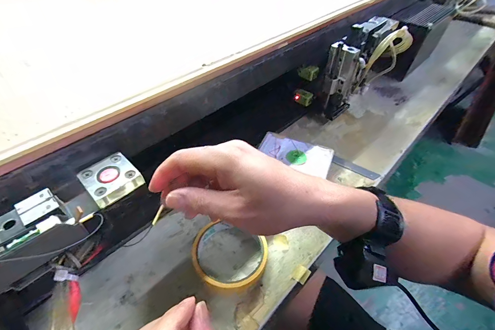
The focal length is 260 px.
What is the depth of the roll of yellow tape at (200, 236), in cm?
31.3
